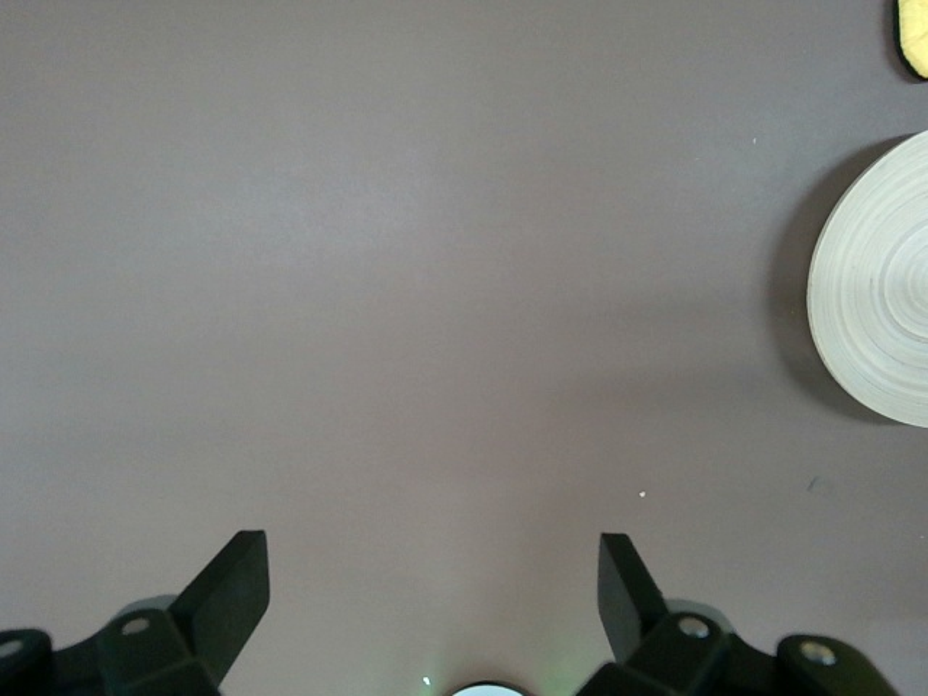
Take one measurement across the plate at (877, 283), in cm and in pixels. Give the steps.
Physical size ~ 23.4 cm
Edge pixels: (867, 168), (867, 406)
Size in pixels = 406 - 168 = 238 px
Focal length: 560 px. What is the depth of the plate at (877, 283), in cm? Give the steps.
Distance = focal length * physical size / size in pixels = 560 * 23.4 / 238 = 55.1 cm
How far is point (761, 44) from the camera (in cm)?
54.5
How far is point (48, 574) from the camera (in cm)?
71.0
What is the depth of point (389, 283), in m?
0.612
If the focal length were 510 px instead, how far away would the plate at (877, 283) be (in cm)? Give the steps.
Distance = focal length * physical size / size in pixels = 510 * 23.4 / 238 = 50.1 cm
